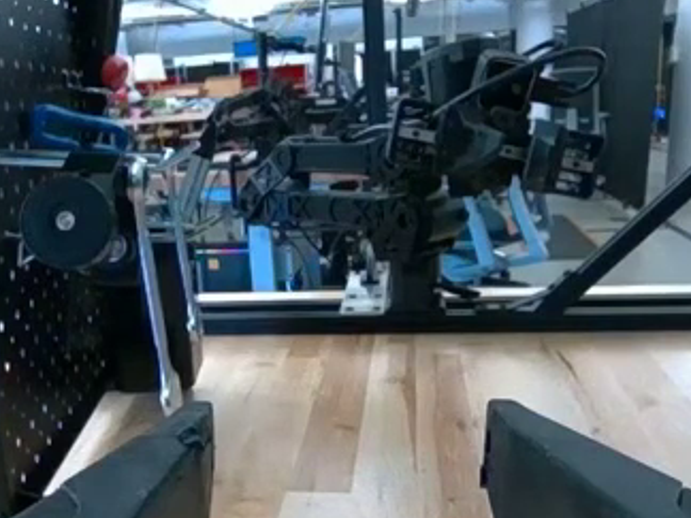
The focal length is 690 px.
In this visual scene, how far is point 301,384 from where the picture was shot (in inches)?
25.11

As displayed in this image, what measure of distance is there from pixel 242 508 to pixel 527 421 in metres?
0.379

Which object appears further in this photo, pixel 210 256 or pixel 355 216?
pixel 210 256

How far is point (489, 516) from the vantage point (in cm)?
42.0

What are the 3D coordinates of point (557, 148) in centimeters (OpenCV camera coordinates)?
(17.3, -9.0, 58.8)

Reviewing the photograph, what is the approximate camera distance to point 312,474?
0.475 m

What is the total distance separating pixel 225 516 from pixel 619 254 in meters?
0.492

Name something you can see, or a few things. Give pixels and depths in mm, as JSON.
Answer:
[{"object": "board", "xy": [3, 203], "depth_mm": 368}, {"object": "wrenches", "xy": [150, 288], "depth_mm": 350}]

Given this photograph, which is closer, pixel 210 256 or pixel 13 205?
pixel 13 205

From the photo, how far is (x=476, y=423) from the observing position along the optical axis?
1.792 feet

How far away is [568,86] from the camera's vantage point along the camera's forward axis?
0.624 meters

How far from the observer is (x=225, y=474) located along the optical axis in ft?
1.568

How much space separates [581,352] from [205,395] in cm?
36.4

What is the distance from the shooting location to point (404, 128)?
61.3 centimetres

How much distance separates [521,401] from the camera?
0.584 metres

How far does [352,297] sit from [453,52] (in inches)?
12.12

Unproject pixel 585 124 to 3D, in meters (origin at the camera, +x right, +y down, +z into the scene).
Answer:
(0.209, -0.116, 0.631)

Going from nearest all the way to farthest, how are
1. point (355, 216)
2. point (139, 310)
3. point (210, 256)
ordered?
point (139, 310) < point (355, 216) < point (210, 256)
